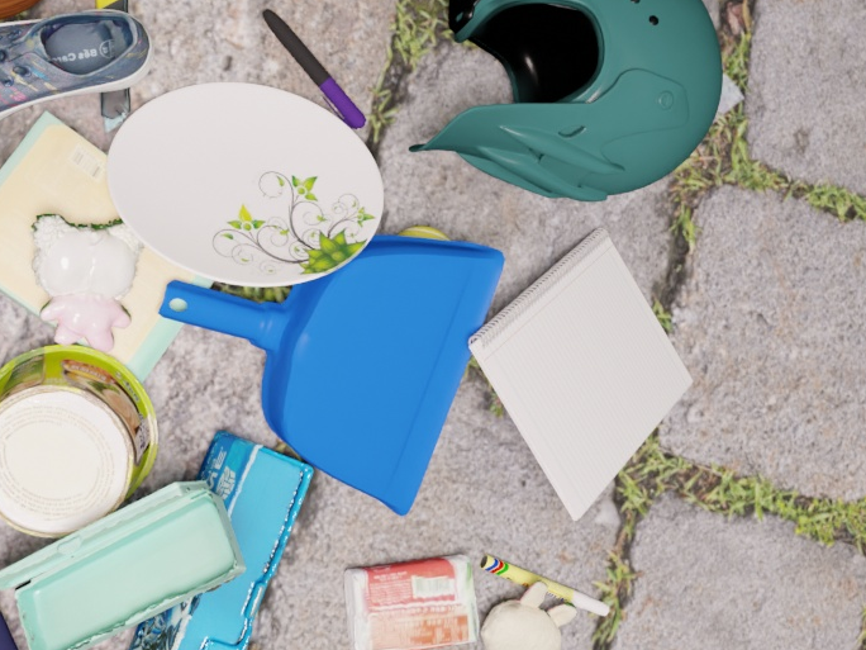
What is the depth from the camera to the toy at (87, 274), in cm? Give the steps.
Edge pixels: (105, 225), (105, 353)
Real size across the view ≈ 10.0 cm
Size in pixels = 353 − 225 = 128 px
Focal length ≈ 1160 px
Depth = focal length × real size ÷ size in pixels = 1160 × 10.0 ÷ 128 = 90.6 cm
